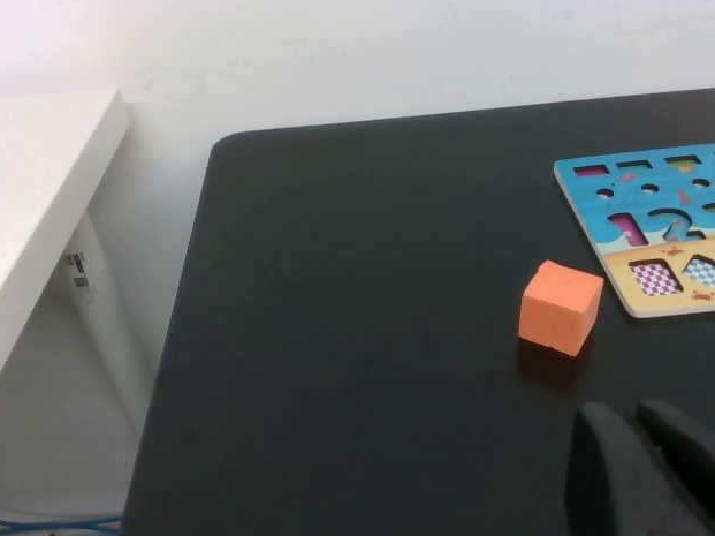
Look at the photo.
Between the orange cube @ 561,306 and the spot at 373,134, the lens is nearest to the orange cube @ 561,306.
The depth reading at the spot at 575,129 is 0.640m.
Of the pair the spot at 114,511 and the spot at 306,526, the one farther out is the spot at 114,511.
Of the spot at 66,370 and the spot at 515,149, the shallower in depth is the spot at 515,149.
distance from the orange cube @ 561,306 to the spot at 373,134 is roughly 0.313m
